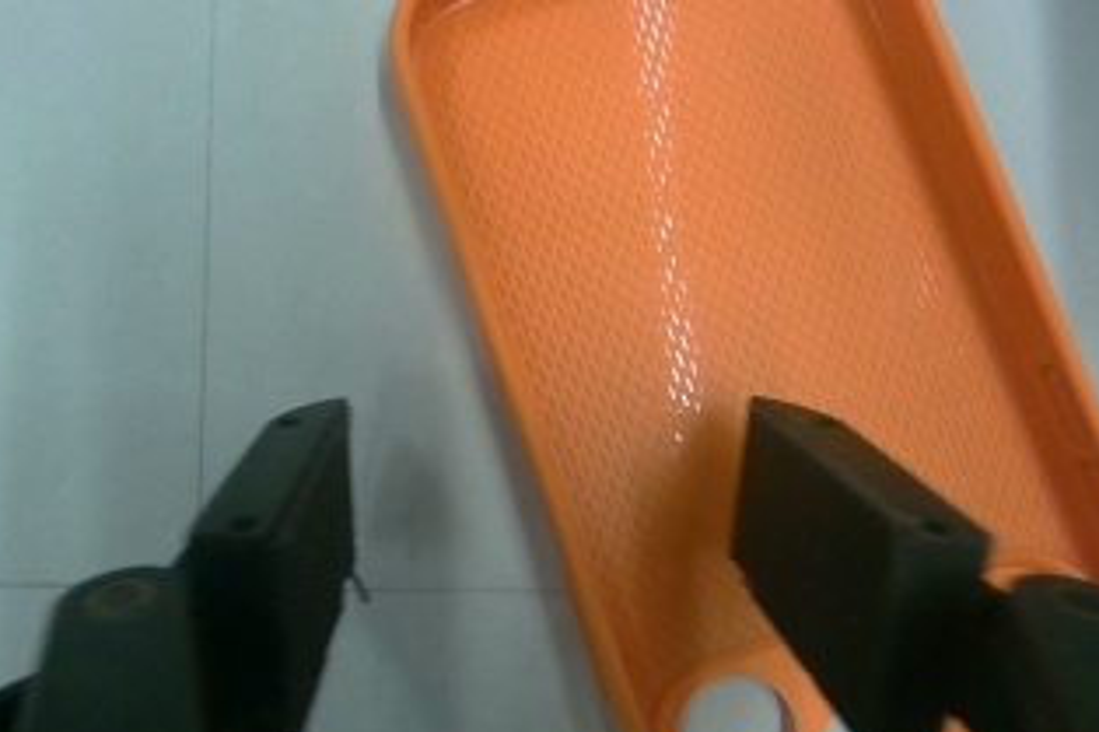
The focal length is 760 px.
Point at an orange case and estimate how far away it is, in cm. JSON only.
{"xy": [733, 218], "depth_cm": 11.6}
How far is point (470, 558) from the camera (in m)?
0.12
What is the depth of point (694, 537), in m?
0.11
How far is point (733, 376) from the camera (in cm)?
11.5
